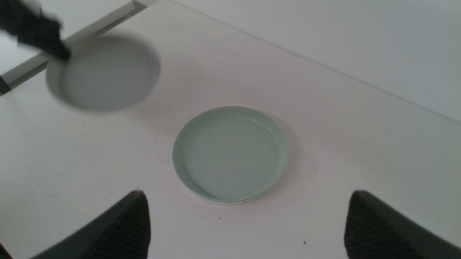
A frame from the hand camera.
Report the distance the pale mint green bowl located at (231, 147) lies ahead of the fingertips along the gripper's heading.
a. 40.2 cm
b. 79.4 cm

a. 40.2 cm

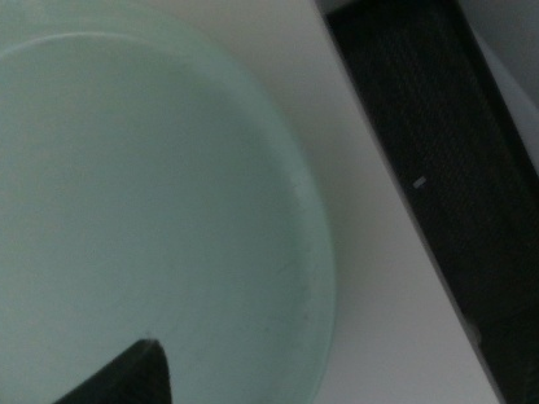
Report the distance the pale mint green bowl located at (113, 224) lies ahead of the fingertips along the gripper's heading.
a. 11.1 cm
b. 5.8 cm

a. 11.1 cm

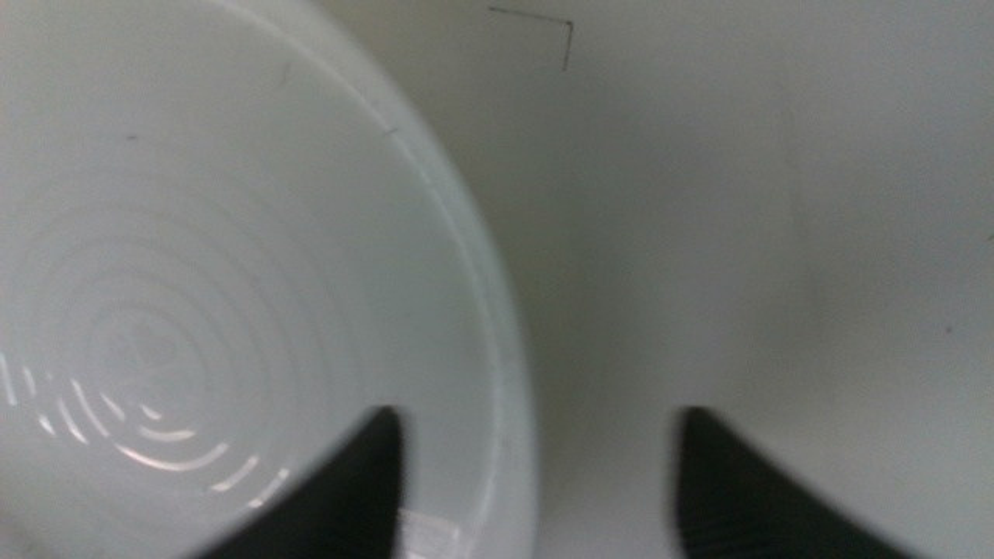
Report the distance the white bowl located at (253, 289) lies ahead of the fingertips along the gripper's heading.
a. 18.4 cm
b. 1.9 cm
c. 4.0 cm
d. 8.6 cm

c. 4.0 cm

